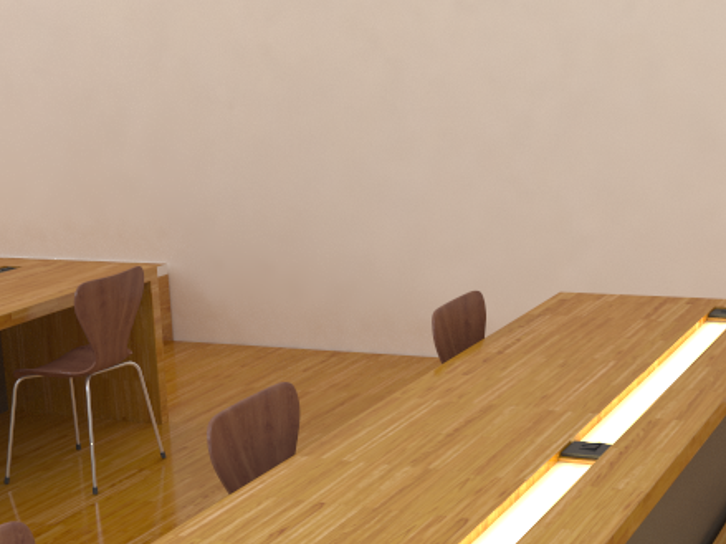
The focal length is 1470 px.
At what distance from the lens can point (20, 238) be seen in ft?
24.1

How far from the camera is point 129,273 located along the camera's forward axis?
16.1 feet

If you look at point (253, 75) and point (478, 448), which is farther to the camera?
point (253, 75)

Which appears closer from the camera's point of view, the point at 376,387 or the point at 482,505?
the point at 482,505

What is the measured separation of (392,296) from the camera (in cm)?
652

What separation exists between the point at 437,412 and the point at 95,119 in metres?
4.09

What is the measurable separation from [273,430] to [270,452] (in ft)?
0.16

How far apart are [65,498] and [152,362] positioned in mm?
906

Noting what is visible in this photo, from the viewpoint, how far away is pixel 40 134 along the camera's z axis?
7.18m

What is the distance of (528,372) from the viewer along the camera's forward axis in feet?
12.0

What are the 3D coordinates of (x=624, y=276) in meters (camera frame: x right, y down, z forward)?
(1.08, 0.02, 6.05)

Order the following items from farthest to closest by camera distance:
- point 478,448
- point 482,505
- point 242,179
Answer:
point 242,179 > point 478,448 > point 482,505

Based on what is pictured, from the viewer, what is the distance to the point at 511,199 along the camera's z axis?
621 cm

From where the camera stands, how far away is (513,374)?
366 cm

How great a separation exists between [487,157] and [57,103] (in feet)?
7.20

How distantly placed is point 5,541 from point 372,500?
69cm

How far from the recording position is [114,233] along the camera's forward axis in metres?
7.10

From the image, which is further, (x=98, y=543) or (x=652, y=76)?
(x=652, y=76)

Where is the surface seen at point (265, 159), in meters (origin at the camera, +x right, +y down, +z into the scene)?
(-0.44, -0.50, 6.67)

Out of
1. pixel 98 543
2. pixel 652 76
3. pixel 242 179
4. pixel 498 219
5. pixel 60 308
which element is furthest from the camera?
pixel 242 179

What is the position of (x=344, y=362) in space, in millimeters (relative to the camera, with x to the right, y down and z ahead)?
(-80, 402, 6444)

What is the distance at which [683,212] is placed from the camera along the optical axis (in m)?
5.90

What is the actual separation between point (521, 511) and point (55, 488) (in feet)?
8.32
